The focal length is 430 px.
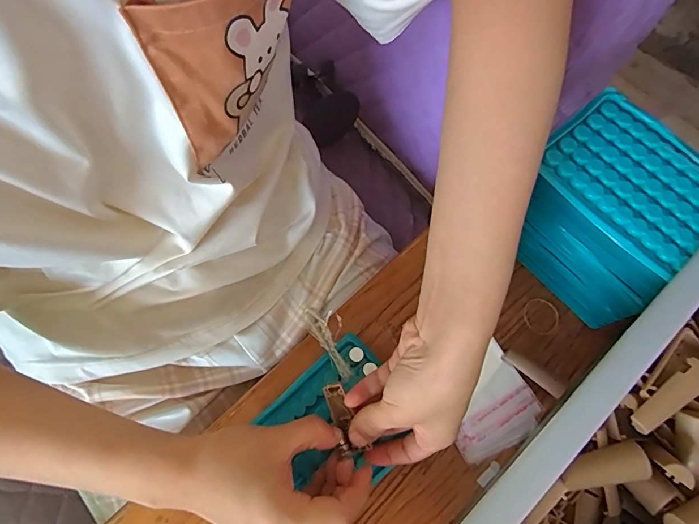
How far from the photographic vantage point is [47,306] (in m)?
0.329

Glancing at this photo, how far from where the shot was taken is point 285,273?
1.290 ft

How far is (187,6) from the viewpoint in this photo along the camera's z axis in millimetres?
175

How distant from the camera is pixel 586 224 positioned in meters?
0.287

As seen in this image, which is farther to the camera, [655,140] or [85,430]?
[655,140]

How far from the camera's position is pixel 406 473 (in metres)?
0.328

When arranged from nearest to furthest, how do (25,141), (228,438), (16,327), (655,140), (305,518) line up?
(25,141) < (305,518) < (228,438) < (655,140) < (16,327)

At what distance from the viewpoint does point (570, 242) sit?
1.027 feet

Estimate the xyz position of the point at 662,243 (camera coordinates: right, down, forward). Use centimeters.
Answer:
(19.5, -1.1, 27.2)

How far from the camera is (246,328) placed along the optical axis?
381mm

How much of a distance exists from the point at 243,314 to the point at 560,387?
0.264 metres

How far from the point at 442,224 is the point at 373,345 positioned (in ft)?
0.466

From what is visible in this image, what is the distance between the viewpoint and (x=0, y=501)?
39.0 centimetres

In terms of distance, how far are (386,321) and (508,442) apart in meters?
0.131

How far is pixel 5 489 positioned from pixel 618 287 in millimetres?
557

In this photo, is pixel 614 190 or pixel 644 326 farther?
pixel 614 190

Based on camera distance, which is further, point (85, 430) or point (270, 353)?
point (270, 353)

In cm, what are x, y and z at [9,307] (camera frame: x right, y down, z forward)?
(-27.7, 3.7, 34.0)

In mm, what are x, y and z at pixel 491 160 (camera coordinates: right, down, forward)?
(75, -53, 228)

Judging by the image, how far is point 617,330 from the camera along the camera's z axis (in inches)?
14.09

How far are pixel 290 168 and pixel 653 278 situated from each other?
280 mm

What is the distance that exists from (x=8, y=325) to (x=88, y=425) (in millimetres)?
157

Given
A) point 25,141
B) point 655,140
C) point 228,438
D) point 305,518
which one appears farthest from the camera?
point 655,140
